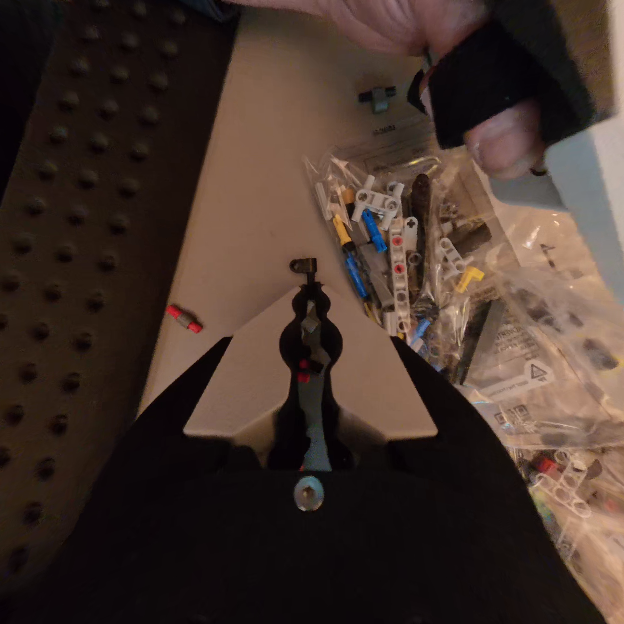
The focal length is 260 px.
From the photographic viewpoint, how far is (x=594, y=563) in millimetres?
127

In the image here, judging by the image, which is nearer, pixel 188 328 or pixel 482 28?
pixel 482 28

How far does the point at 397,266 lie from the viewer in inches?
5.91

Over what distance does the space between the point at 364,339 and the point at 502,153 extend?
72 millimetres

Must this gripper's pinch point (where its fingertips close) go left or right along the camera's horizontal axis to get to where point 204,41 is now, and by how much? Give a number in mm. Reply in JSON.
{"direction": "left", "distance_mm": 67}

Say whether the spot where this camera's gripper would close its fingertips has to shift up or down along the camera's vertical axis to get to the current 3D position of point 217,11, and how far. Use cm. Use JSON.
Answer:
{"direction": "up", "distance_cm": 15.9}

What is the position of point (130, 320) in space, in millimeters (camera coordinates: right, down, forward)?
(-101, 5, 145)

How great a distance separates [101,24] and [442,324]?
10.53 inches

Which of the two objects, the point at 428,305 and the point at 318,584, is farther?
the point at 428,305

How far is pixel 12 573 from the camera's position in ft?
0.41

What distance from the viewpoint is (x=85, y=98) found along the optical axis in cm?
15.1

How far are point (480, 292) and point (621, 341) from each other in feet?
0.23

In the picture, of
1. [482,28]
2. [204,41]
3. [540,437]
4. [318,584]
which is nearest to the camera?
[318,584]

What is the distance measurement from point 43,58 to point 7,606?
41.6 cm

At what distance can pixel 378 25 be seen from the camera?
103 mm

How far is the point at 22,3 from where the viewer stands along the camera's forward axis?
0.26 m

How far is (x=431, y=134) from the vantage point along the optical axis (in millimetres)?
168

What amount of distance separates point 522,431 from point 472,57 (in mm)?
166

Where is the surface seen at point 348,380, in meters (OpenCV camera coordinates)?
(0.011, 0.020, 0.078)

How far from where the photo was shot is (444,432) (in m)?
0.06

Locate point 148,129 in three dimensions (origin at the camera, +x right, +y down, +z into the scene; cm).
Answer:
(-9.4, -10.5, 15.1)

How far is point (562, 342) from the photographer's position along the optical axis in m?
0.15

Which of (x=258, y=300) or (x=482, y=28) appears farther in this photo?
(x=258, y=300)

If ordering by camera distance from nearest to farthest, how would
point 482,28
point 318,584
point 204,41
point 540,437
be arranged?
point 318,584
point 482,28
point 540,437
point 204,41

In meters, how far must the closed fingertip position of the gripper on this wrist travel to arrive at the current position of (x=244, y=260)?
0.05

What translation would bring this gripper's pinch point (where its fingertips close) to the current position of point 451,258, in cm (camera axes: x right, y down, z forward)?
(8.3, -1.7, 0.4)

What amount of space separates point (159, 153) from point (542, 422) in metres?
0.26
